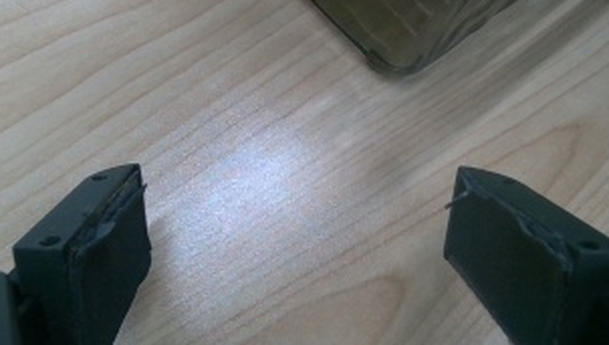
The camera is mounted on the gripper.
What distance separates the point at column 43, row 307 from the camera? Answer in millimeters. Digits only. 63
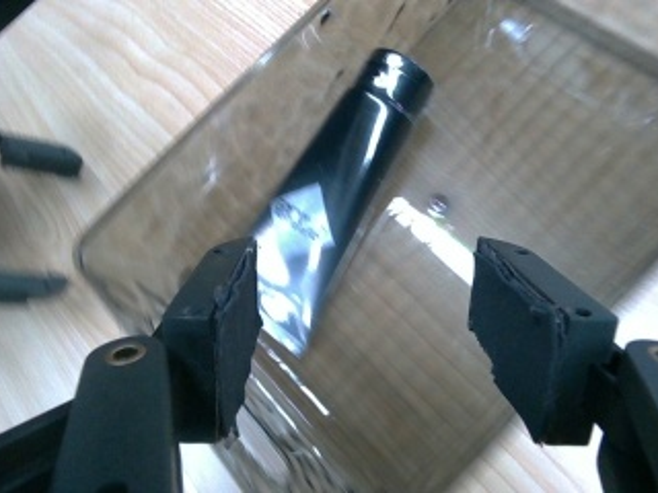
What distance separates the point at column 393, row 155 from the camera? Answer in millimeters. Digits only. 218
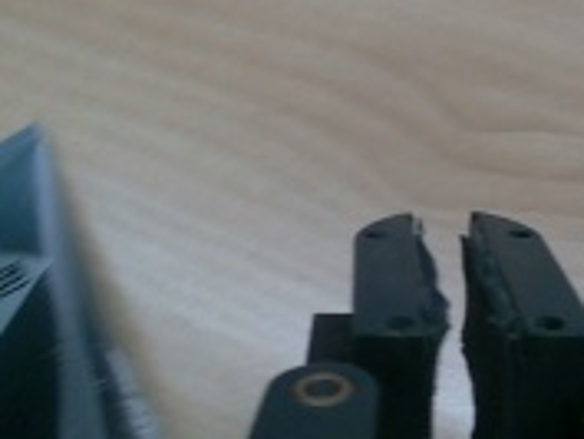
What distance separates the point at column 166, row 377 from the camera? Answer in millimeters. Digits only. 161
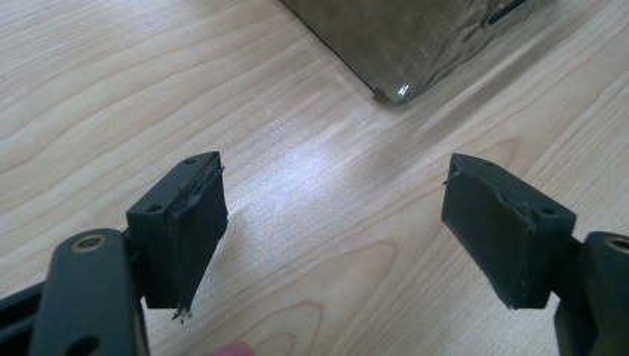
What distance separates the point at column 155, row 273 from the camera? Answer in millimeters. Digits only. 73
